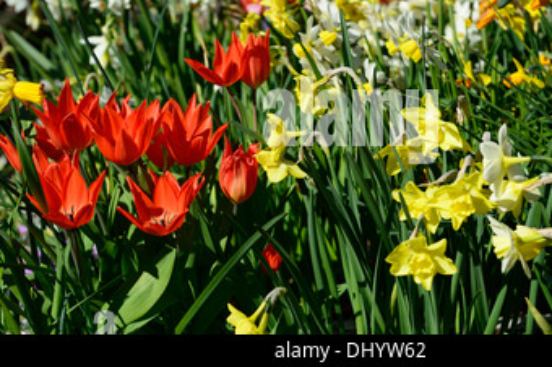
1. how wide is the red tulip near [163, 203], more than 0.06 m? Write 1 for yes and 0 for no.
1
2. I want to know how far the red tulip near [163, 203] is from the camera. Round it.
I'd say 1.2 m.
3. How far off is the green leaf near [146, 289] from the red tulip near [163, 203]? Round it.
My estimate is 0.1 m.
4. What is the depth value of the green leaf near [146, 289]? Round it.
I'd say 1.3 m.
